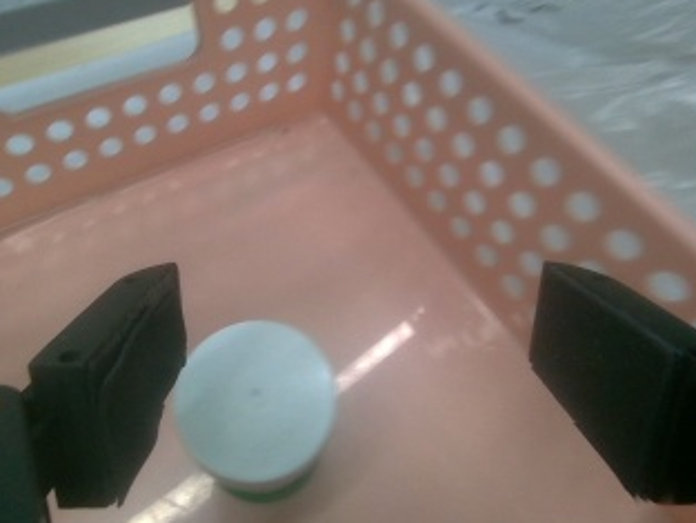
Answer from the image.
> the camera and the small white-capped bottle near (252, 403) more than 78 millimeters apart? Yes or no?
yes
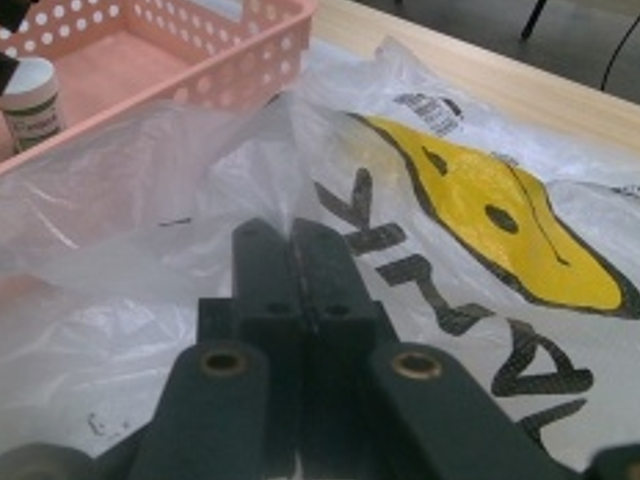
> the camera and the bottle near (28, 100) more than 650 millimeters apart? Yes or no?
no
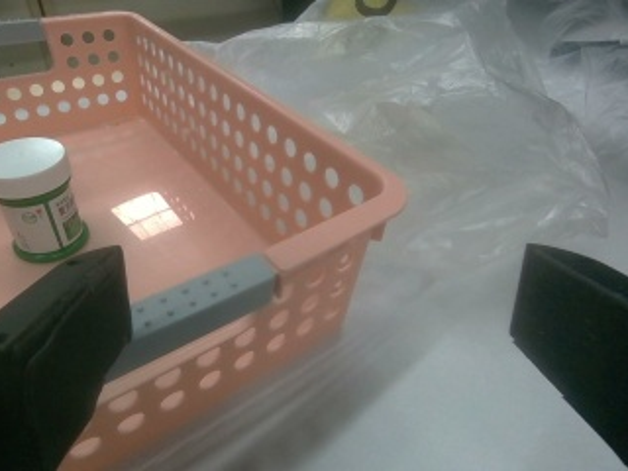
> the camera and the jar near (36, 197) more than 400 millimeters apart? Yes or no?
no
